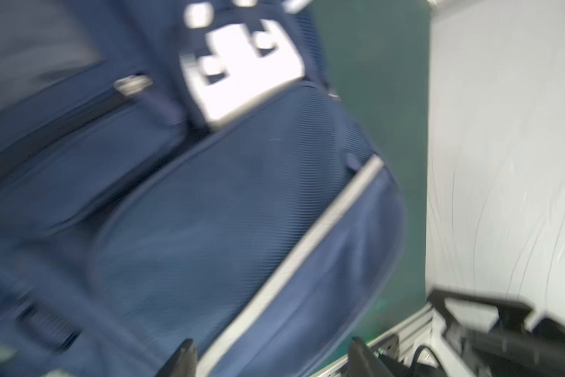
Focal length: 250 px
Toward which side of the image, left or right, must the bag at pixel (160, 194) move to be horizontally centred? right
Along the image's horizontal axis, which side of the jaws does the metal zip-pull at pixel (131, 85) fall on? left
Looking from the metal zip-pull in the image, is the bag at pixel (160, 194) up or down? down
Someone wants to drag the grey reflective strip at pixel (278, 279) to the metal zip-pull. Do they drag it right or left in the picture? left
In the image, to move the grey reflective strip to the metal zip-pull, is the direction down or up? up
